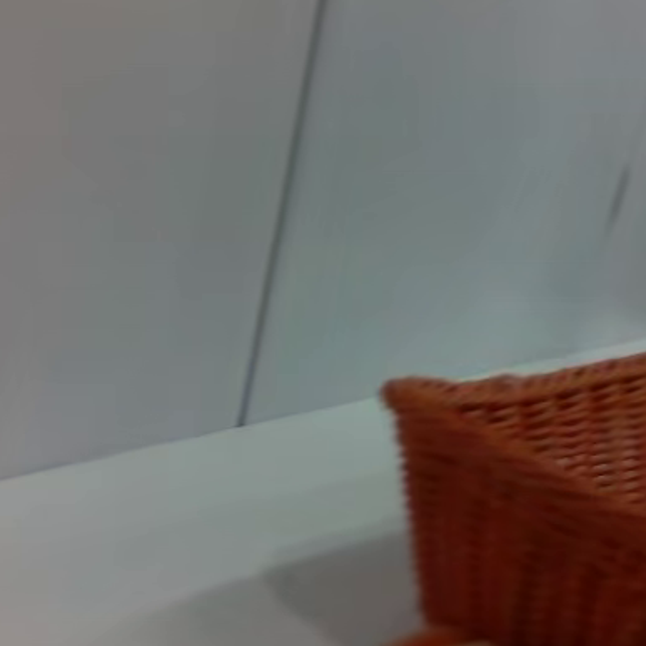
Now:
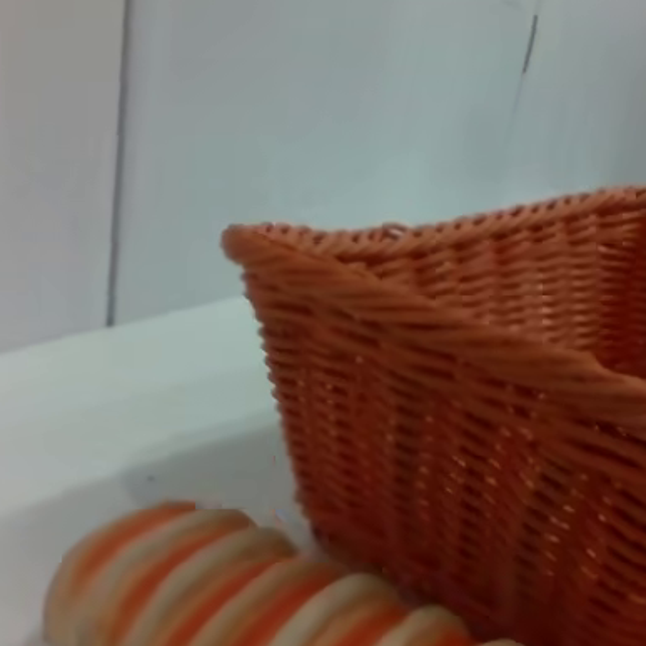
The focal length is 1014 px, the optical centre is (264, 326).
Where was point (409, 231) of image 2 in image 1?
[521, 381]
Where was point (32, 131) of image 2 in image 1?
[202, 267]
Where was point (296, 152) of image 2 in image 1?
[407, 283]
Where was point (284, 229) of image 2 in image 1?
[426, 383]
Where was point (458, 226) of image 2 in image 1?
[562, 378]
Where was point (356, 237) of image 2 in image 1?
[480, 388]
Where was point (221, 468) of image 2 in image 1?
[349, 570]
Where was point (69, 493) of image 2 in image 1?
[229, 583]
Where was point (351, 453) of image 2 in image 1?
[478, 579]
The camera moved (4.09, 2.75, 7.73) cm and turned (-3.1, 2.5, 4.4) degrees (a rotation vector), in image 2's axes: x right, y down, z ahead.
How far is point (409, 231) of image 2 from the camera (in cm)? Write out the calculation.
In image 1: (521, 381)
Lens distortion: small
Without the rotation = (521, 381) rotated by (3.1, -2.5, -4.4) degrees = (476, 308)
Disparity in y = 308 - 231 = 77 px
Pixels from centre = 308 - 326 = -18 px
Depth = (focal length × move down - pixels from centre × move ahead) / disparity = (1014 × 2.75 - (-18) × 7.73) / 77 = (2788.5 - (-139.14)) / 77 = 2927.64 / 77 = 38.0 cm
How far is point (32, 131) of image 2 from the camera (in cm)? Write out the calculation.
In image 1: (202, 267)
Lens distortion: small
Without the rotation = (202, 267) rotated by (3.1, -2.5, -4.4) degrees = (151, 218)
Disparity in x = 151 - 32 = 119 px
Pixels from centre = 151 - 264 = -113 px
Depth = (focal length × move right - pixels from centre × move ahead) / disparity = (1014 × 4.09 - (-113) × 7.73) / 119 = (4147.26 - (-873.49)) / 119 = 5020.75 / 119 = 42.2 cm
